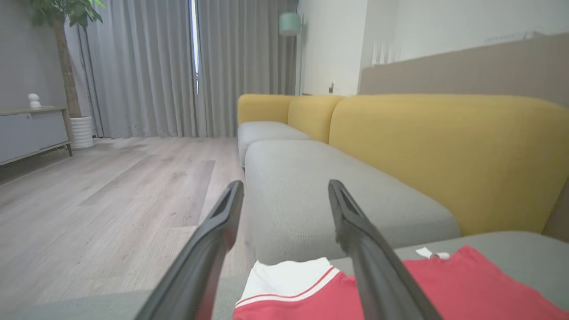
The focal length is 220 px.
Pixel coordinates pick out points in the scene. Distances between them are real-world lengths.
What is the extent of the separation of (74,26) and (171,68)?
123.0 centimetres

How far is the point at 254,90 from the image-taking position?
3.393m

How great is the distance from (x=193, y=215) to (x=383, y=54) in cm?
174.5

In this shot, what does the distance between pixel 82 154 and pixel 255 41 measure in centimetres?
263.5

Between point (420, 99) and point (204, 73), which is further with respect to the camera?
point (204, 73)

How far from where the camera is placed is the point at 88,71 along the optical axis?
282.4cm

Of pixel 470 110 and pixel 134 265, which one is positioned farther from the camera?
pixel 134 265

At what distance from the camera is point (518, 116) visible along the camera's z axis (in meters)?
0.538

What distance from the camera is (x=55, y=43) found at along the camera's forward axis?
217.7 cm

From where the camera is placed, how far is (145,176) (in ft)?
5.606

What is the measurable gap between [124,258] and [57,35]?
2.774m

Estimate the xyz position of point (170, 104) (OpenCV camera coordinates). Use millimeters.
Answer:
(-1693, -967, 3197)

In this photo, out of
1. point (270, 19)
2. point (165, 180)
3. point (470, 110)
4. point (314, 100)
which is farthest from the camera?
point (270, 19)

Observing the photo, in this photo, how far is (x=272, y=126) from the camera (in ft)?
7.069

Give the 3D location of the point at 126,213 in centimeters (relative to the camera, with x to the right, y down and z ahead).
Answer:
(-87.2, 24.7, 118.4)

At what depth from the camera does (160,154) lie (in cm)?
233.6

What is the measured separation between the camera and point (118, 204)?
1266 millimetres

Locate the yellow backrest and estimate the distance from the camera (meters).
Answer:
[444,150], 0.707 meters
